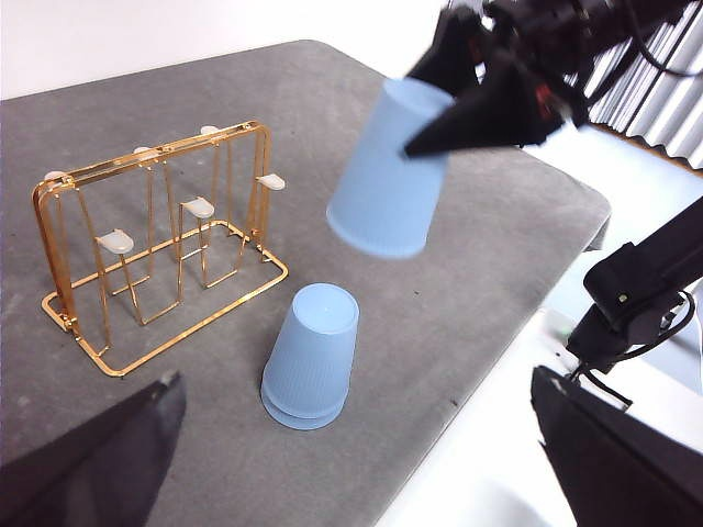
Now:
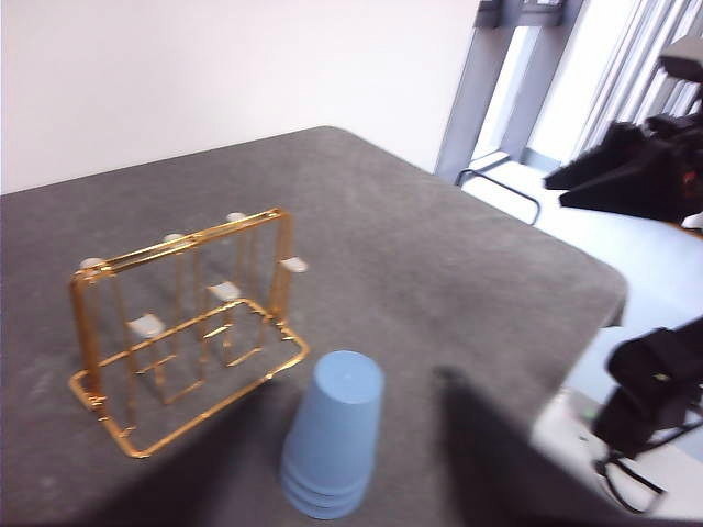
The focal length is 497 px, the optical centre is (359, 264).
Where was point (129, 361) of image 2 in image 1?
[102, 282]
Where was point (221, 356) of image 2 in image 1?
[199, 277]
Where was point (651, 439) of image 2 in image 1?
[623, 352]
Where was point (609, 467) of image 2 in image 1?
[581, 379]
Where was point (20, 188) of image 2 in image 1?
out of view
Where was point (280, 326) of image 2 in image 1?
[260, 248]
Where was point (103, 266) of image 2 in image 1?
[66, 178]
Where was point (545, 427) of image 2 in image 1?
[522, 344]
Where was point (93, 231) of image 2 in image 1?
[58, 148]
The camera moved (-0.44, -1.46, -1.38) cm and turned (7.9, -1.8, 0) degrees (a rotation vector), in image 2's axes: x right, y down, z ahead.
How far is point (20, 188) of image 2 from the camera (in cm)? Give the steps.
Match in image 1: out of view, so can't triangulate
Depth ≈ 79.0 cm
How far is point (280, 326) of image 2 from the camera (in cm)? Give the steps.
Match in image 1: (260, 248)
Lens distortion: small
With the camera's turn undone = (260, 248) rotated by (-7.9, 1.8, 0) degrees = (276, 317)
Parallax in y = 317 - 326 = -9 px, too small to triangulate
Depth ≈ 65.4 cm
